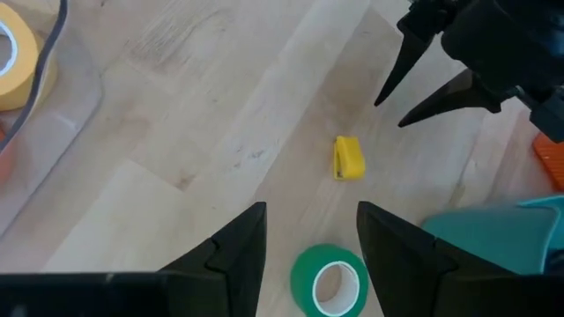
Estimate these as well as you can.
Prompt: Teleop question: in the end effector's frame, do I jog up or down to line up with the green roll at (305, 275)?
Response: The gripper should go down.

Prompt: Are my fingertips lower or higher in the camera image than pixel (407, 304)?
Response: In the camera image, the fingertips appear higher than pixel (407, 304).

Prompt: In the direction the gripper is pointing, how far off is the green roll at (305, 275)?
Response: 8.4 centimetres more.

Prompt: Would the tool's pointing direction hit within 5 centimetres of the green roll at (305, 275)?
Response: No.

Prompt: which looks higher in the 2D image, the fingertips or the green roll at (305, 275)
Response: In the 2D image, the fingertips appear higher than the green roll at (305, 275).

